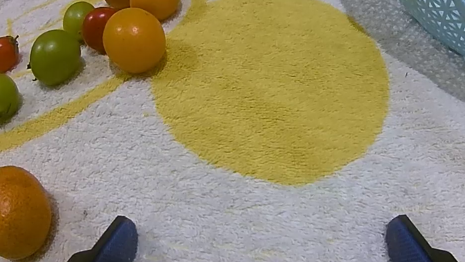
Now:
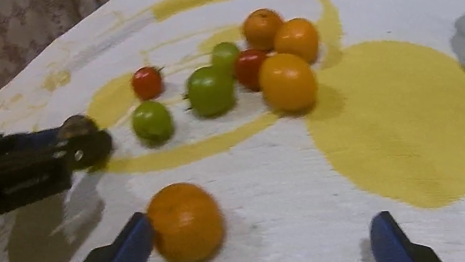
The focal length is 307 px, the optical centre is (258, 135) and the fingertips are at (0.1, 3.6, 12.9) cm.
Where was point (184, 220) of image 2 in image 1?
[3, 211]
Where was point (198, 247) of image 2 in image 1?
[24, 241]
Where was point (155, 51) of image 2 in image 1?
[21, 19]
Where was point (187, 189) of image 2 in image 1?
[8, 173]
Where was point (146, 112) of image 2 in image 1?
out of view
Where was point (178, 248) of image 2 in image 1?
[3, 244]
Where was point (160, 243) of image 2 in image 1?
out of view
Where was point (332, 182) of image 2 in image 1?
[172, 156]
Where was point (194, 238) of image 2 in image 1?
[16, 231]
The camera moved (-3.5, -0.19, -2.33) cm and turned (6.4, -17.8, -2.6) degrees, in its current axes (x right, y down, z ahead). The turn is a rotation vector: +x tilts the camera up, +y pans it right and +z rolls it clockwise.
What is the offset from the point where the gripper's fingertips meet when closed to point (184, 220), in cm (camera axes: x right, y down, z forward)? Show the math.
Same point in image 1: (3, 211)
Lens distortion: too large to triangulate
Estimated depth ≈ 13.1 cm
Right of the camera ≈ -3.3 cm
Down from the camera ≈ 3.8 cm
From the fingertips = (right, down, depth) - fingertips = (-3.3, 3.8, 13.1) - (0.1, 3.6, 12.9) = (-3.4, 0.2, 0.2) cm
Between the fingers? maybe
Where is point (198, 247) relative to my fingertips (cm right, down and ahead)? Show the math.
Same point in image 1: (24, 241)
Lens distortion: too large to triangulate
Estimated depth ≈ 13.2 cm
Right of the camera ≈ -2.7 cm
Down from the camera ≈ 5.1 cm
From the fingertips = (right, down, depth) - fingertips = (-2.7, 5.1, 13.2) - (0.1, 3.6, 12.9) = (-2.8, 1.5, 0.3) cm
Between the fingers? maybe
